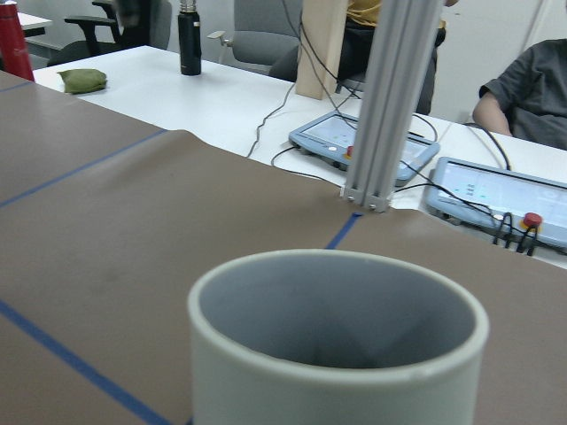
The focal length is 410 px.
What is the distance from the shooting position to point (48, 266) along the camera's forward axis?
0.45 metres

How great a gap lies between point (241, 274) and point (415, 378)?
0.296 feet

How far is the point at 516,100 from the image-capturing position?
139.4 cm

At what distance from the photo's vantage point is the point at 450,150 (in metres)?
1.01

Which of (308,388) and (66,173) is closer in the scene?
(308,388)

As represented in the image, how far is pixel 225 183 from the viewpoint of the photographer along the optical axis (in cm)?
61.5

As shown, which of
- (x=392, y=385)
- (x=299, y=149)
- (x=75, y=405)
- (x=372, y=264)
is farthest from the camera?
(x=299, y=149)

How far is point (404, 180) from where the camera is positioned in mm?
818

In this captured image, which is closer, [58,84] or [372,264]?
[372,264]

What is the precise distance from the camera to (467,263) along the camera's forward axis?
500mm

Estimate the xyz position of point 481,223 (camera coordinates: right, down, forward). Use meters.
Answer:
(0.341, 0.022, 0.708)

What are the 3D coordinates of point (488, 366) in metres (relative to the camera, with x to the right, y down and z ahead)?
(0.191, 0.145, 0.383)

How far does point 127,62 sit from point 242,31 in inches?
47.00

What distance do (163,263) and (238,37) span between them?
2253 mm

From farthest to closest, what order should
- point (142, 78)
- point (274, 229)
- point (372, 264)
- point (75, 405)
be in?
point (142, 78), point (274, 229), point (75, 405), point (372, 264)

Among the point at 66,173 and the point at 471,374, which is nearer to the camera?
the point at 471,374

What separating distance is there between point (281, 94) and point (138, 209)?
812 millimetres

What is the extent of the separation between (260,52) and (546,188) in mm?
1964

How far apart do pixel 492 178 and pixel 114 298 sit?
29.51 inches

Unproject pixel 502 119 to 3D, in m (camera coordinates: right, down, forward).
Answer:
(0.737, -0.311, 1.382)

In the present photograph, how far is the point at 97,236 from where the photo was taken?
0.50 m

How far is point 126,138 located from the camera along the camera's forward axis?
71.7 centimetres

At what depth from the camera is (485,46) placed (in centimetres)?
208.3
